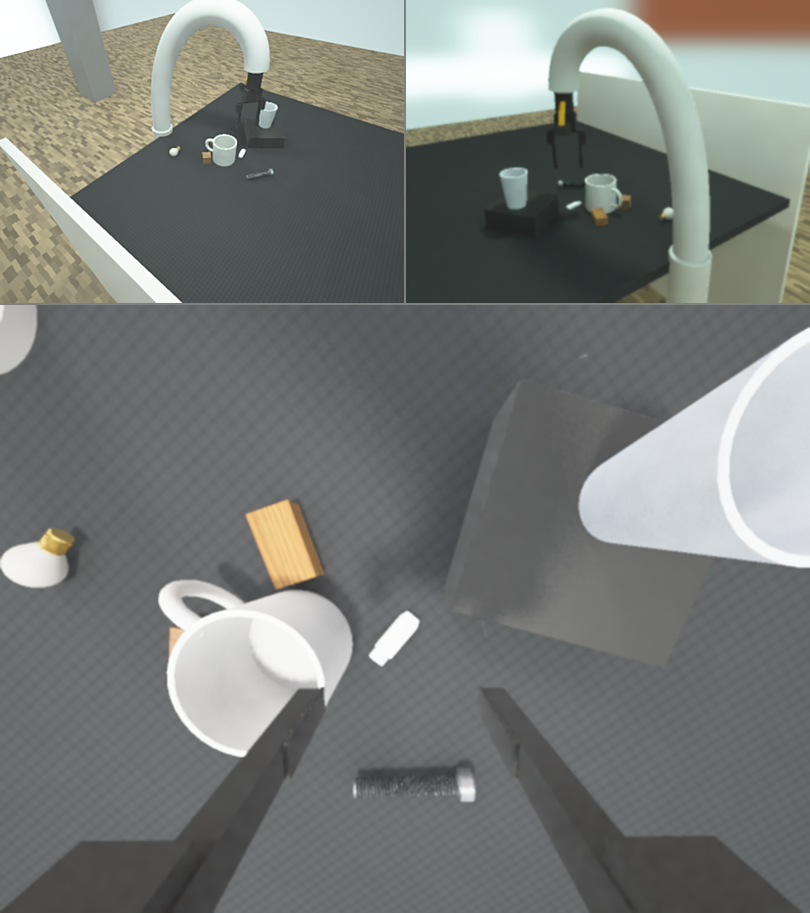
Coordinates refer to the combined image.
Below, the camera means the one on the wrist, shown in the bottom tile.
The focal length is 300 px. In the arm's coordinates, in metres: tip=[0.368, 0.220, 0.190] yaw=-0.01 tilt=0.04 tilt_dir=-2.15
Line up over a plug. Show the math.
Plug: at (394, 637)
Going straight down, the gripper lands at: (404, 627)
Error right in the image ≈ -0.008 m
Error up in the image ≈ -0.008 m
Image right, in the arm's axes = (cos(yaw), sin(yaw)) = (cos(-0.01), sin(-0.01)) = (1.000, -0.010)
Image up, in the arm's axes = (-sin(yaw), cos(yaw)) = (0.010, 1.000)
Move = error right × image right + error up × image up = -0.008 × (1.000, -0.010) + (-0.008) × (0.010, 1.000) = (-0.008, -0.008) m
Goal = tip + move = (0.368, 0.220) + (-0.008, -0.008) = (0.360, 0.212) m
Length of the move = √((-0.008)² + (-0.008)²) = 0.011 m
Lined up before moving (within 0.02 m)? 0.011 < 0.02, so yes
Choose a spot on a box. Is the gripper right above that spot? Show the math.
Box: at (551, 543)
Going straight down, the gripper lands at: (404, 627)
Error right in the image ≈ 0.085 m
Error up in the image ≈ 0.063 m
Image right, in the arm's axes = (cos(yaw), sin(yaw)) = (cos(-0.01), sin(-0.01)) = (1.000, -0.010)
Image up, in the arm's axes = (-sin(yaw), cos(yaw)) = (0.010, 1.000)
Move = error right × image right + error up × image up = 0.085 × (1.000, -0.010) + 0.063 × (0.010, 1.000) = (0.086, 0.062) m
Goal = tip + move = (0.368, 0.220) + (0.086, 0.062) = (0.454, 0.282) m
Length of the move = √(0.086² + 0.062²) = 0.106 m
Lined up (within 0.02 m)? 0.106 ≥ 0.02, so no
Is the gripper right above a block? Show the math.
Block: at (285, 543)
Going straight down, the gripper lands at: (404, 627)
Error right in the image ≈ -0.084 m
Error up in the image ≈ 0.062 m
Image right, in the arm's axes = (cos(yaw), sin(yaw)) = (cos(-0.01), sin(-0.01)) = (1.000, -0.010)
Image up, in the arm's axes = (-sin(yaw), cos(yaw)) = (0.010, 1.000)
Move = error right × image right + error up × image up = -0.084 × (1.000, -0.010) + 0.062 × (0.010, 1.000) = (-0.083, 0.063) m
Goal = tip + move = (0.368, 0.220) + (-0.083, 0.063) = (0.285, 0.283) m
Length of the move = √((-0.083)² + 0.063²) = 0.104 m
Lined up (within 0.02 m)? 0.104 ≥ 0.02, so no
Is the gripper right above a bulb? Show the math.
Bulb: at (39, 560)
Going straight down, the gripper lands at: (404, 627)
Error right in the image ≈ -0.256 m
Error up in the image ≈ 0.050 m
Image right, in the arm's axes = (cos(yaw), sin(yaw)) = (cos(-0.01), sin(-0.01)) = (1.000, -0.010)
Image up, in the arm's axes = (-sin(yaw), cos(yaw)) = (0.010, 1.000)
Move = error right × image right + error up × image up = -0.256 × (1.000, -0.010) + 0.050 × (0.010, 1.000) = (-0.256, 0.053) m
Goal = tip + move = (0.368, 0.220) + (-0.256, 0.053) = (0.112, 0.273) m
Length of the move = √((-0.256)² + 0.053²) = 0.261 m
Lined up (within 0.02 m)? 0.261 ≥ 0.02, so no
